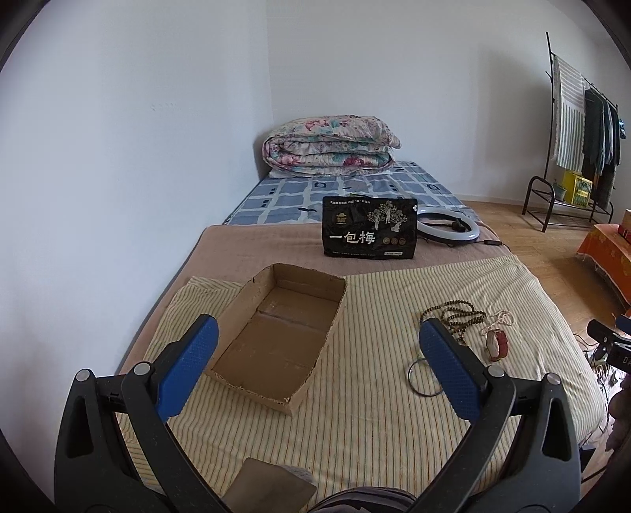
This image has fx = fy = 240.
Of pixel (378, 334) and pixel (345, 150), the one sitting further away is pixel (345, 150).
Straight-line distance, the red watch at pixel (497, 344) to pixel (345, 150): 1156 millimetres.
The distance of pixel (202, 165) from pixel (460, 165) is about 1826 millimetres.
In camera coordinates, the red watch at pixel (497, 344) has a depth of 298 millimetres.
